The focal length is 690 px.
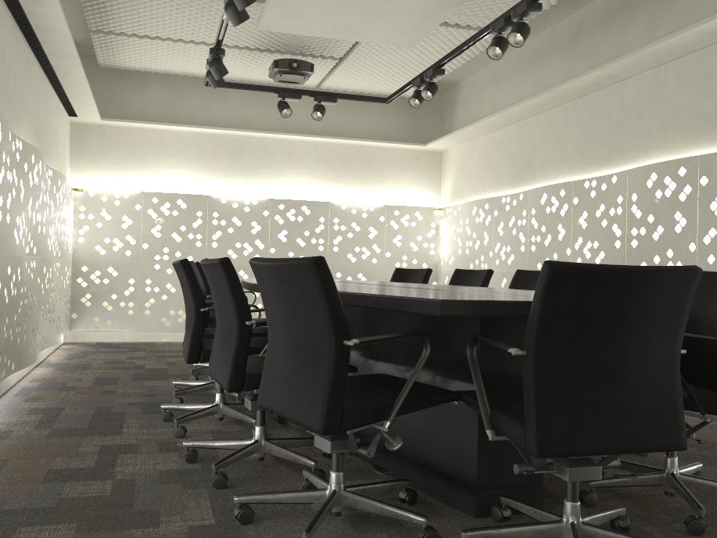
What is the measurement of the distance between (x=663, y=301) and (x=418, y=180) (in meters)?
5.79

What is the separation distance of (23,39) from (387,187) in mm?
3966

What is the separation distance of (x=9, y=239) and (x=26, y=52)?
136cm

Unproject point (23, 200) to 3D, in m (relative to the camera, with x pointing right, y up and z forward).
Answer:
(-1.88, 0.38, 3.86)

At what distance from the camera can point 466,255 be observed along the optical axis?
21.7 ft

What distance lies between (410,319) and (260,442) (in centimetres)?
71

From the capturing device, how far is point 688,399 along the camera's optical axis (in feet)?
6.73

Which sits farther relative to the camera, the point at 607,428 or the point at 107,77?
the point at 107,77

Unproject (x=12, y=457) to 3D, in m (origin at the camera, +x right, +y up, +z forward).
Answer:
(-1.27, -0.70, 2.55)

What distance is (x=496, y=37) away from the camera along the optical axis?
3.72 meters

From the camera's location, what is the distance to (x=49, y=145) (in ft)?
16.9

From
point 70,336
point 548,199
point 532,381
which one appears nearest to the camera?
point 532,381

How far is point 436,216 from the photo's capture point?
285 inches

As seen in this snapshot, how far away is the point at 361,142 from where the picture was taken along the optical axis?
22.9 ft

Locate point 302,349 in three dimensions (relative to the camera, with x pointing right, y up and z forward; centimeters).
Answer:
(-15, -21, 184)

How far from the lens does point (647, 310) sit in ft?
5.31

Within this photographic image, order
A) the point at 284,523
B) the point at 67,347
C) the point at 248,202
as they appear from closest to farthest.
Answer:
the point at 284,523
the point at 67,347
the point at 248,202

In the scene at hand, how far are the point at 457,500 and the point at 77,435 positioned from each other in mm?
1678

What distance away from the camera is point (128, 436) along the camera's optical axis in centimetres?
291

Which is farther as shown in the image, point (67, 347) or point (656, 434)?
point (67, 347)

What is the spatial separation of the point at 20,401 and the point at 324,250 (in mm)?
3710

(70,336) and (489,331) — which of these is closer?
(489,331)

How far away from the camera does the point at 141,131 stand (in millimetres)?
6530
